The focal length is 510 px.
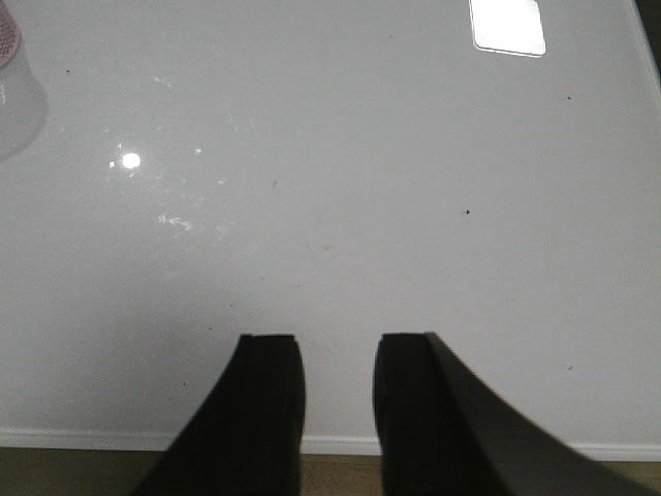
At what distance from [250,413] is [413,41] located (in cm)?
44.1

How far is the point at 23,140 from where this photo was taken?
0.368 meters

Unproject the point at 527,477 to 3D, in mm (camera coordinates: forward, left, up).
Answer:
(62, -24, -29)

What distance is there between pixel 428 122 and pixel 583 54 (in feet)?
0.604

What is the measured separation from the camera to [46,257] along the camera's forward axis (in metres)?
0.336

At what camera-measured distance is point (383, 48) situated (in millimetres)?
452

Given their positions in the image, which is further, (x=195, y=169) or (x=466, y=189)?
(x=466, y=189)

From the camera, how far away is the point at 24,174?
1.173 feet

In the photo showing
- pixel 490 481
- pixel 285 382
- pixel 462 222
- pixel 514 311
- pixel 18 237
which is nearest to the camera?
pixel 490 481

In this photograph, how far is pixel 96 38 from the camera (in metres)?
0.412

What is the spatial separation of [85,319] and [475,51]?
0.390 metres

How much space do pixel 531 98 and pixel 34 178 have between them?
0.404 meters

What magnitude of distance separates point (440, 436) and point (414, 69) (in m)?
0.415

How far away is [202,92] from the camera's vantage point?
40.7 cm

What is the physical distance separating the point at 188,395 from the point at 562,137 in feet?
1.189

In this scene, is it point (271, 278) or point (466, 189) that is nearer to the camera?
point (271, 278)

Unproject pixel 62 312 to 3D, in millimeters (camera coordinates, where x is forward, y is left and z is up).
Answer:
(324, 167, -48)

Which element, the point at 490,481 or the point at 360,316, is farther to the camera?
the point at 360,316

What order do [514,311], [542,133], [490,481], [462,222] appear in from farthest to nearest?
[542,133] > [462,222] > [514,311] > [490,481]

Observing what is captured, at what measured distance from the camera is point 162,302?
1.100 feet

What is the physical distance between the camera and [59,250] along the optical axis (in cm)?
33.9

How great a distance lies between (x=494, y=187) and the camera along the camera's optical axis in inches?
16.11

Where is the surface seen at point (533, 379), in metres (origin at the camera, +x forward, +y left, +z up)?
(0.350, -0.141, -0.098)
